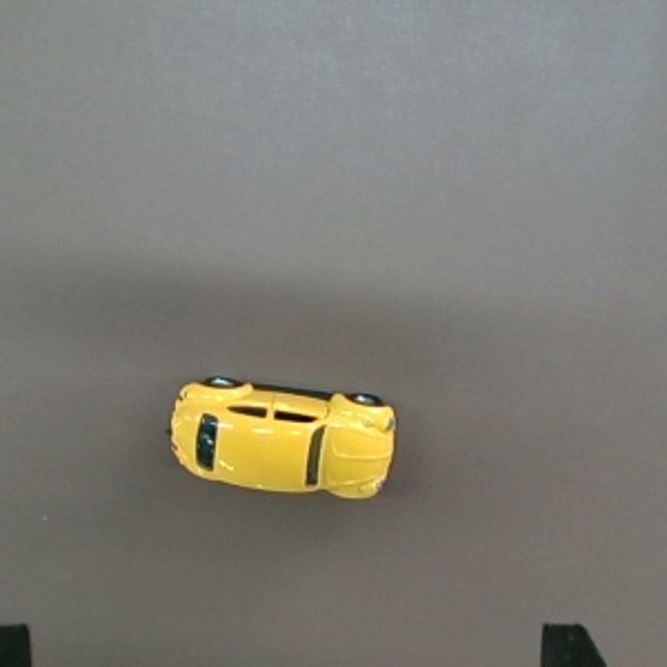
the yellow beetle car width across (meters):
0.047
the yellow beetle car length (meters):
0.102
